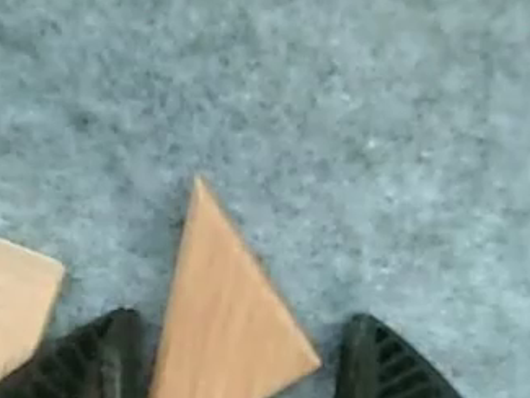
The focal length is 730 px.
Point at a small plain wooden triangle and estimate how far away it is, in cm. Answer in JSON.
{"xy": [225, 322], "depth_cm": 11.1}
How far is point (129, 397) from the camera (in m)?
0.113
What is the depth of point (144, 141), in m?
0.115
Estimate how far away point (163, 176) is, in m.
0.116
